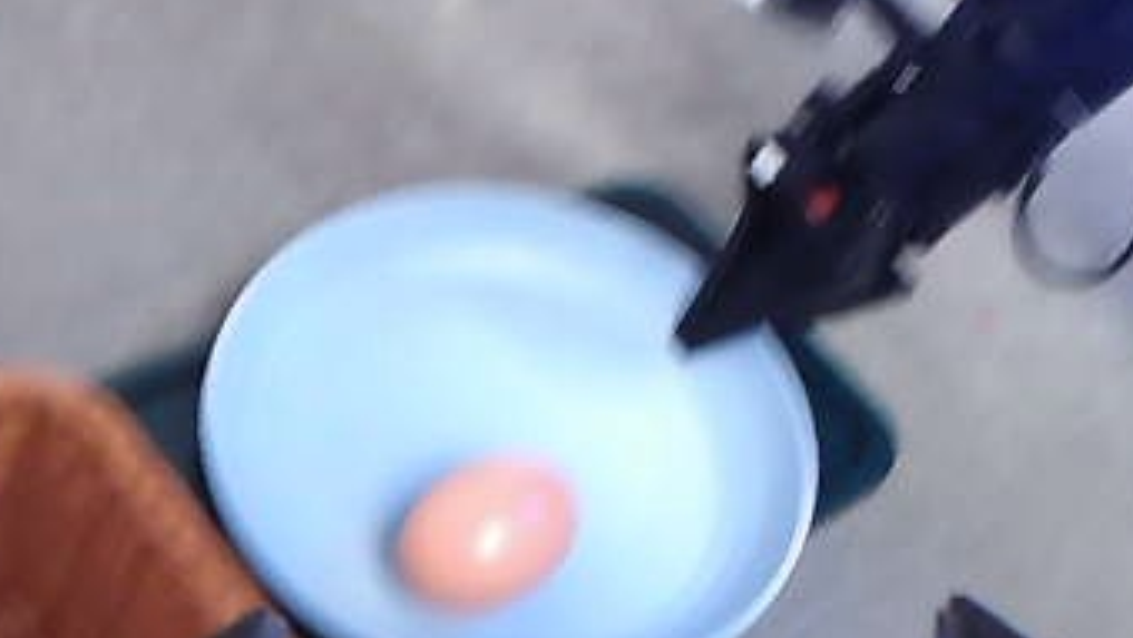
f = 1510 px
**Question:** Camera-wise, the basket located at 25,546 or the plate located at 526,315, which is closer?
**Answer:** The basket

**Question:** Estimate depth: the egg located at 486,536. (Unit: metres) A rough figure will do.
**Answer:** ~0.47 m

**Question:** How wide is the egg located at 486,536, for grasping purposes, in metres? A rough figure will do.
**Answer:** ~0.06 m

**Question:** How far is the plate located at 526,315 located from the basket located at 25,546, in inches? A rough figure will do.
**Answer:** ~8 in

